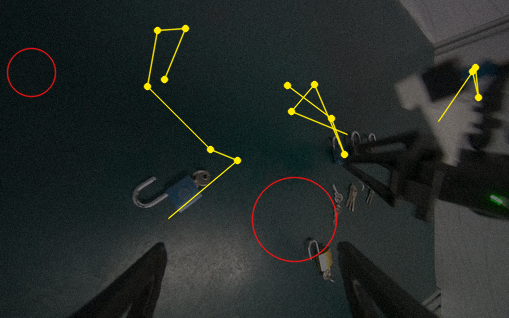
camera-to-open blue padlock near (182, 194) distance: 163 mm.
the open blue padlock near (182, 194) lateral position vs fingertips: Left by 61 mm.
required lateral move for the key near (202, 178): Left.
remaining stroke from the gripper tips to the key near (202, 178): 89 mm.
